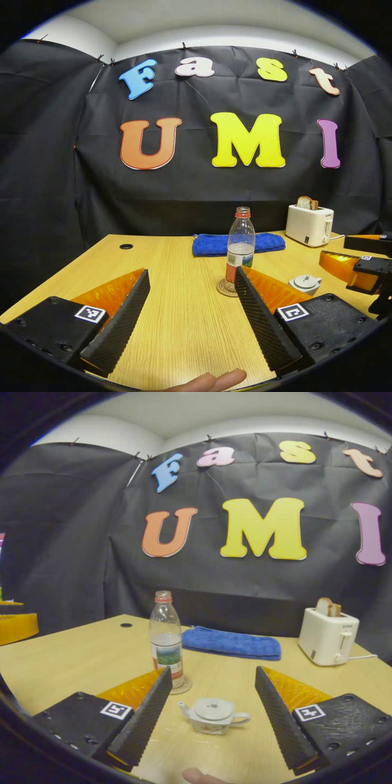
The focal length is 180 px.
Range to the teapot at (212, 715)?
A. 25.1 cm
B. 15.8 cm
B. 15.8 cm
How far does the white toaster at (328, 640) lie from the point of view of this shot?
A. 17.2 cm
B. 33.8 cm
B. 33.8 cm
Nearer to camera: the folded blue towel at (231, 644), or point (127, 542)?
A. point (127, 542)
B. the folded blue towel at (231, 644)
B. the folded blue towel at (231, 644)
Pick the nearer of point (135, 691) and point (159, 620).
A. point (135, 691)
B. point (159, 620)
A. point (135, 691)
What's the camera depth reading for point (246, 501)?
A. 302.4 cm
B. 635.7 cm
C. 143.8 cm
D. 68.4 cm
D. 68.4 cm
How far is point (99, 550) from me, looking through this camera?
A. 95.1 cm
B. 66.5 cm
A. 95.1 cm
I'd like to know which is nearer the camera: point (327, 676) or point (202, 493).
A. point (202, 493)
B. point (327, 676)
B. point (327, 676)
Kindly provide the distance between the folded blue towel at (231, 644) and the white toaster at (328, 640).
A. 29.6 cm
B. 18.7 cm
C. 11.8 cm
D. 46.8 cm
A. 29.6 cm
